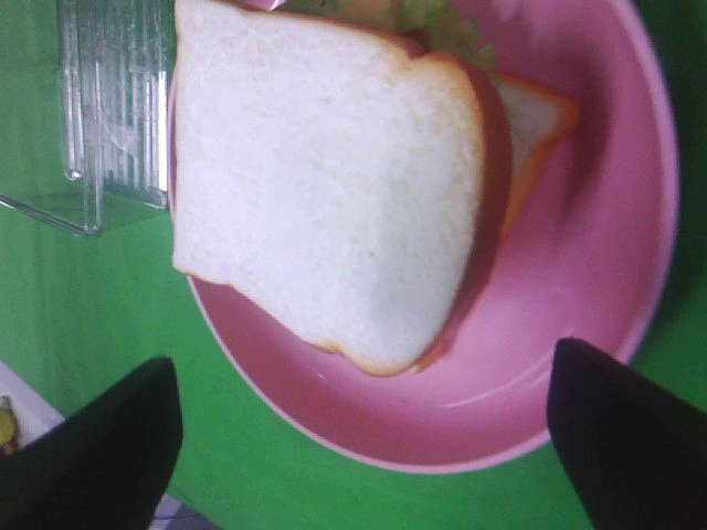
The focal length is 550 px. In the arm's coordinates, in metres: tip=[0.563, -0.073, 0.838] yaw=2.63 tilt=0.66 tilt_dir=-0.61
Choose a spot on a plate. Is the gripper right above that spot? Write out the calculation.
Plate: pixel (582, 265)
Spot straight below the gripper: (533, 295)
Gap right in the image ≈ 0.015 m
Gap up in the image ≈ 0.015 m
Image right, in the arm's axes = (cos(yaw), sin(yaw)) = (cos(2.63), sin(2.63)) = (-0.872, 0.490)
Image up, in the arm's axes = (-sin(yaw), cos(yaw)) = (-0.490, -0.872)
Move = gap right × image right + gap up × image up = 0.015 × (-0.872, 0.490) + 0.015 × (-0.490, -0.872) = (-0.020, -0.006) m
New position = tip + move = (0.563, -0.073) + (-0.020, -0.006) = (0.543, -0.079) m
Distance to move = √((-0.020)² + (-0.006)²) = 0.021 m
Lined up (within 0.02 m)? 0.021 ≥ 0.02, so no
